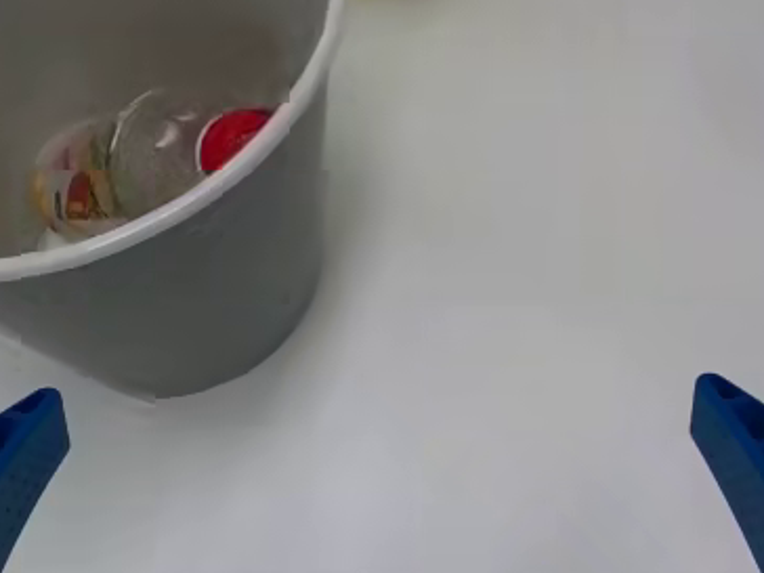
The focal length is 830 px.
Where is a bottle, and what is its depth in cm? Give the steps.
Location: (95, 177)
Edges: (39, 204), (230, 109)
Size in pixels = √((230 - 39)² + (204 - 109)²) = 213 px
Real size ≈ 11.1 cm
Depth = focal length · real size / size in pixels = 830 · 11.1 / 213 = 43.3 cm
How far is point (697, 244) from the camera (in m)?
0.467
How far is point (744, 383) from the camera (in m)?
0.429
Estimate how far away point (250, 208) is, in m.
0.260
